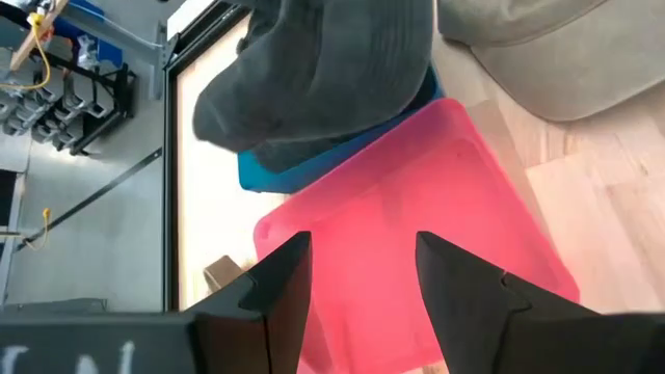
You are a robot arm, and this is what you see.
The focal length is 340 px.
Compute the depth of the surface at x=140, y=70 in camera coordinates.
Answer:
326.2 centimeters.
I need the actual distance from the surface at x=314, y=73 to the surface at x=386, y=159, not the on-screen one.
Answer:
14.2 centimeters.
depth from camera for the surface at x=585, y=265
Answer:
26.5 centimeters.
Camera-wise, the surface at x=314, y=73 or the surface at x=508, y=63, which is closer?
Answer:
The surface at x=314, y=73.
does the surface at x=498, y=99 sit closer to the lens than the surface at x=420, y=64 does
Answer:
No.
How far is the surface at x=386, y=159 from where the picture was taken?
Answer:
35.2 centimeters.
